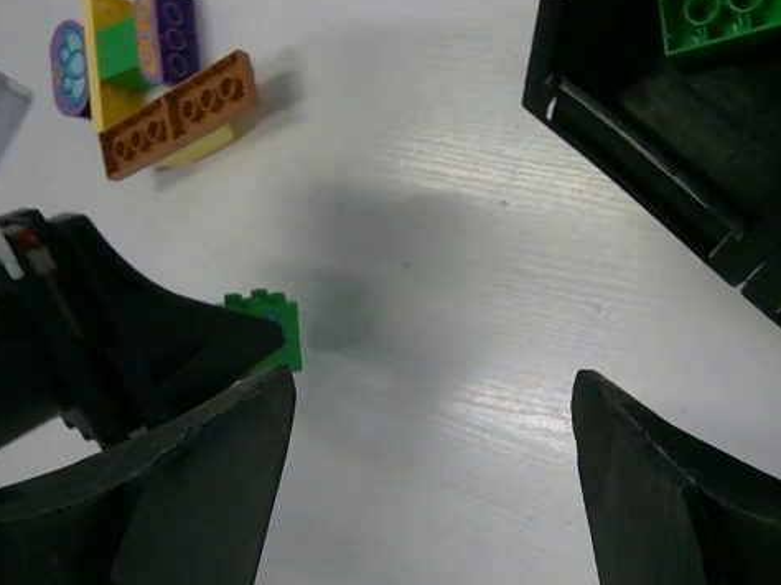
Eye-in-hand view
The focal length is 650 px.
With the camera turned upside down around its lens axis, which side of the green brick at 116,43 would the green lego at 727,4 be on, left or right? -> left
After swapping the positions of the green brick at 116,43 and the green lego at 727,4 in an editor, which side of the green brick at 116,43 is the green lego at 727,4 on, left or right? -> left
